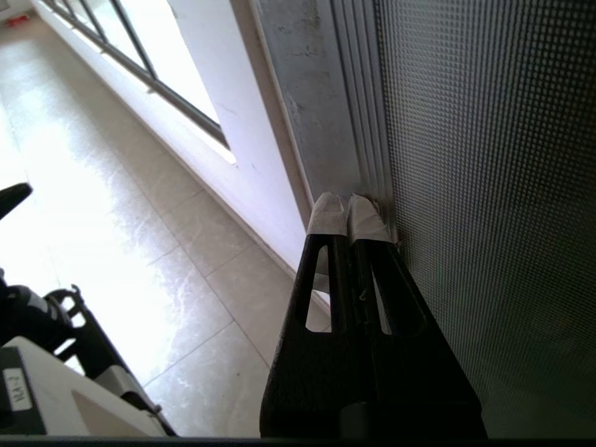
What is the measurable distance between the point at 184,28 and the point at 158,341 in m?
1.220

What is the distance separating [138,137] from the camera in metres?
2.917

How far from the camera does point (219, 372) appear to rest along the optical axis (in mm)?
1529

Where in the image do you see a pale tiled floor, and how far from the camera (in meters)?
(97,204), 2.496 meters

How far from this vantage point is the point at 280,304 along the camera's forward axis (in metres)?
1.659

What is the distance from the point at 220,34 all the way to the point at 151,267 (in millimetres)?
1376

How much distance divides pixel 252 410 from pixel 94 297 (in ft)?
3.425

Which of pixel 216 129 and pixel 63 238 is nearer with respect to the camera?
pixel 216 129

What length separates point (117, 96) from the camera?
3.434 m

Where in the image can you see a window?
(160, 69)

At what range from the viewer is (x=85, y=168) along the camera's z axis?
2.806m

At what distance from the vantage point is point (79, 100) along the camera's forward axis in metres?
3.632

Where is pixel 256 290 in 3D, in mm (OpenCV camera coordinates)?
(-181, 289, 1746)

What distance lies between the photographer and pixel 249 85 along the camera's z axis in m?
0.952

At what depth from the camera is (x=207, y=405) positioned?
145.6 cm

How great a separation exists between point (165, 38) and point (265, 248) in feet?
3.138

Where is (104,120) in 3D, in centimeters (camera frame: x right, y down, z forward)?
(-153.0, -81.8, 324.0)

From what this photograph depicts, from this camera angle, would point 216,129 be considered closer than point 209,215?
Yes

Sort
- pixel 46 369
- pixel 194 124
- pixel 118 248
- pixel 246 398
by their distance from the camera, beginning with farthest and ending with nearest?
pixel 118 248 > pixel 194 124 > pixel 246 398 > pixel 46 369
